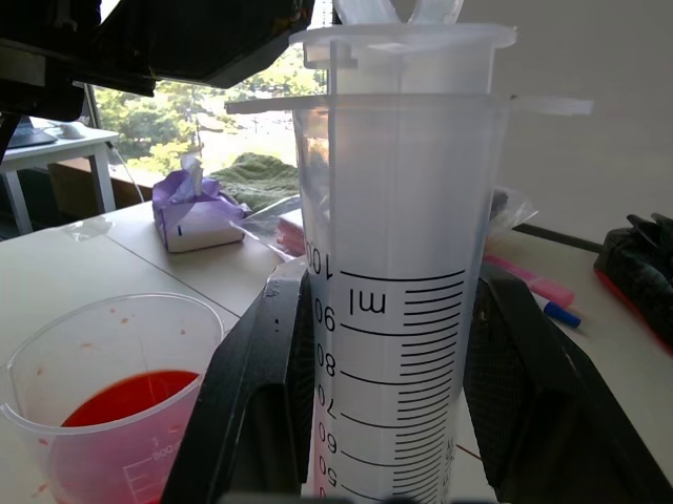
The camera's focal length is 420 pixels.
The distance from the camera to the syringe barrel at 405,210 is 6.7 centimetres.
Relative to the camera, the purple tissue box at 195,210 sits at a depth of 50.0 centimetres.
Taking depth into account, the purple tissue box at 195,210 and the syringe barrel at 405,210 are 46.9 centimetres apart.
Relative to the camera, the point at 157,339 sits at a depth of 23.6 centimetres.
From the camera's viewpoint, the closer of the point at 105,311 and the point at 634,328 is the point at 105,311.
The Euclidean distance from the point at 130,450 to the point at 634,328 measures 42.4 centimetres.
The scene depth at the point at 165,384 is 23.4 centimetres.
Along the camera's viewing axis, the point at 44,380 is 20.1 centimetres out.
